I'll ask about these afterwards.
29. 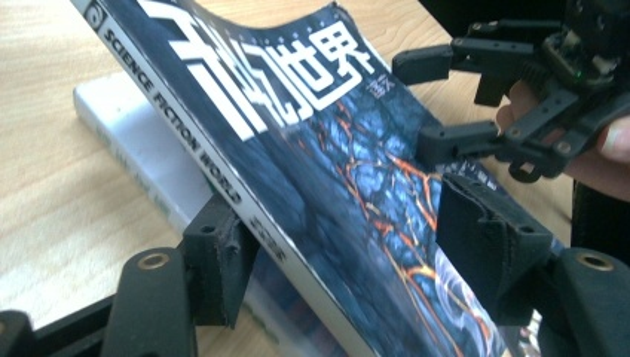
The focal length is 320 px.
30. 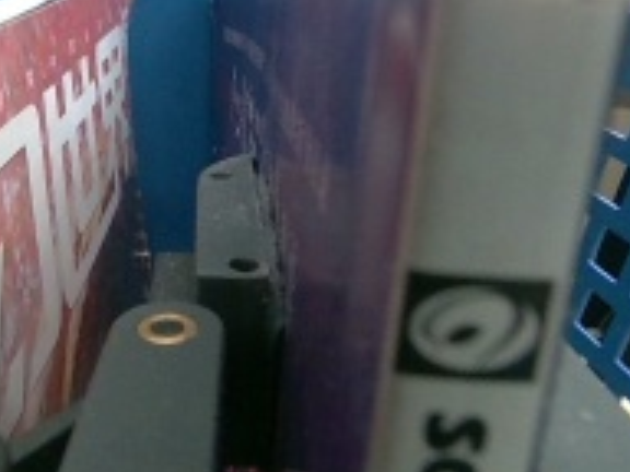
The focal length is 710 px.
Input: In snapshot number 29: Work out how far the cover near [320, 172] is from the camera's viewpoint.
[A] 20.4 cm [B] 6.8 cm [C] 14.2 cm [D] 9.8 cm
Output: C
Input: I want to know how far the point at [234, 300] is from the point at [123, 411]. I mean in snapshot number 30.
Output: 2.3 cm.
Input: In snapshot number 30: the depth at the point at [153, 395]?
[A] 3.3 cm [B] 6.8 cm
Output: B
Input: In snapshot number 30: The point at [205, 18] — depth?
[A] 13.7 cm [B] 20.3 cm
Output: B
